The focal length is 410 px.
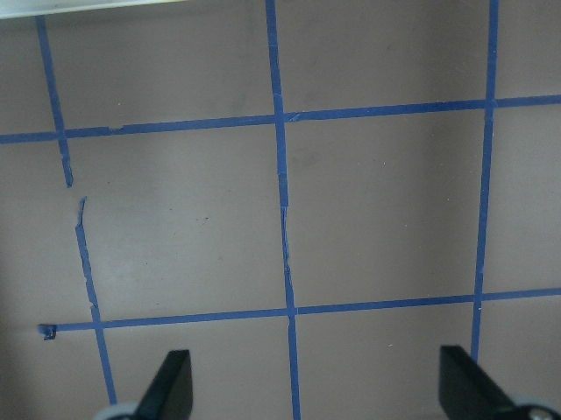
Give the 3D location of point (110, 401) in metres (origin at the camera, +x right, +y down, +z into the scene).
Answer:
(-0.228, 0.255, 0.540)

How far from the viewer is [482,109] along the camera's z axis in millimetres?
458

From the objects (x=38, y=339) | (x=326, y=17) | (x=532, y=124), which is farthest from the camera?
(x=38, y=339)

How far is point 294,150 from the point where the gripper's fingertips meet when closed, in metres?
0.330

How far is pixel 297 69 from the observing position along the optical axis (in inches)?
17.47

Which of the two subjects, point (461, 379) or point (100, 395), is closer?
point (461, 379)

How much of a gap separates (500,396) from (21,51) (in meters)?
0.516

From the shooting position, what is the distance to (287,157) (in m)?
0.467

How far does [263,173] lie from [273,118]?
6.3 centimetres

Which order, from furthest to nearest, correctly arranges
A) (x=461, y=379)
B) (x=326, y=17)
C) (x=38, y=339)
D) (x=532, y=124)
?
(x=38, y=339), (x=532, y=124), (x=326, y=17), (x=461, y=379)

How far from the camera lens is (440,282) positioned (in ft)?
1.668

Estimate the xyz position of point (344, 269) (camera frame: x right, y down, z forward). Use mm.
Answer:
(77, 73, 502)

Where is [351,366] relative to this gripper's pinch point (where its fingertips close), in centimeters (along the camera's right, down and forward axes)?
(7.8, 14.8, 37.5)

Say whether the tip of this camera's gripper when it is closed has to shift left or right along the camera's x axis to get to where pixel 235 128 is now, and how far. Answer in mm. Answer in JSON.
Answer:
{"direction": "left", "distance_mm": 64}

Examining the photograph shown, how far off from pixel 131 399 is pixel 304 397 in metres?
0.231

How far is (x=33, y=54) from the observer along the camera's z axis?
1.421 ft

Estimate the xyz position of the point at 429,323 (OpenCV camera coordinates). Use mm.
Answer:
(188, 145, 522)

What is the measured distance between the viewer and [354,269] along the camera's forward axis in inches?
19.78

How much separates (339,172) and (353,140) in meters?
0.040

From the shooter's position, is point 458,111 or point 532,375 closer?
point 458,111

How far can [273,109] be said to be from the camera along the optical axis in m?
0.454

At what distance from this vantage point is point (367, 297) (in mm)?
512

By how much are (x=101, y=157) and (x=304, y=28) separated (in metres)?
0.265

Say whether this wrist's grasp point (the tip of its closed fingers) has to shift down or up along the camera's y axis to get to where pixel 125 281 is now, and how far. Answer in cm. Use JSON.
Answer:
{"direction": "down", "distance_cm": 2.9}

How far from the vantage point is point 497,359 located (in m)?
0.537

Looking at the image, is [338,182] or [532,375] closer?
[338,182]

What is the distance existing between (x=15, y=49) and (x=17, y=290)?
28.0 cm
